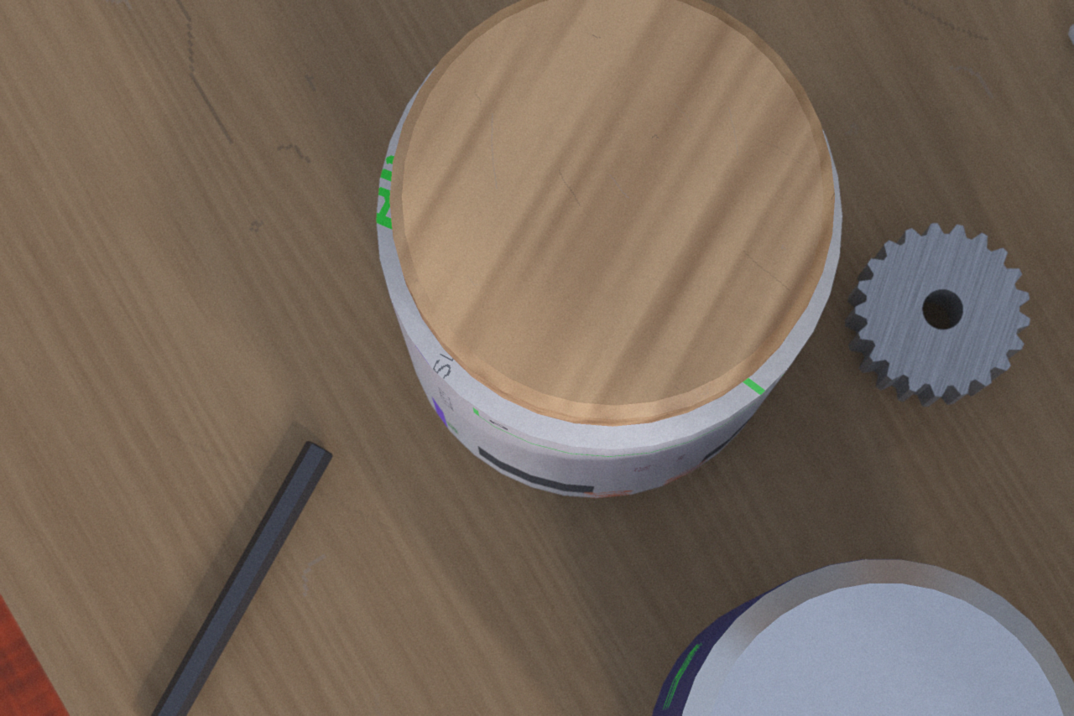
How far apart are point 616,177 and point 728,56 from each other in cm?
2.6

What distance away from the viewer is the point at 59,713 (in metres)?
1.427

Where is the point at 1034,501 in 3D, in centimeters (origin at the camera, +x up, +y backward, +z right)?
(-2.9, -58.1, 10.0)

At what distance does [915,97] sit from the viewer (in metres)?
0.591

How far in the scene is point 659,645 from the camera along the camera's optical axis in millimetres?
578

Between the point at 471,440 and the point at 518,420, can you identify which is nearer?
the point at 518,420

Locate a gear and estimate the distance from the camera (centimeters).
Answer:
(965, 300), 56.7 centimeters

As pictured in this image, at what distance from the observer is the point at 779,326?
45.1cm

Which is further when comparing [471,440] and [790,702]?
[471,440]

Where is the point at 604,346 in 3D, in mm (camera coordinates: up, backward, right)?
(2, -450, 10)

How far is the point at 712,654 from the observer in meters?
0.459

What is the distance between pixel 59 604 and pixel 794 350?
182 millimetres

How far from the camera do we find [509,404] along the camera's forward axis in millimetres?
466

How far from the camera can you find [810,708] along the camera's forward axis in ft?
1.492

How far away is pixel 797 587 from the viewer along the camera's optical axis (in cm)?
46.0

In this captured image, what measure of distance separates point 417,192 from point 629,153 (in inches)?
1.33

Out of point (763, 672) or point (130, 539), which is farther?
point (130, 539)
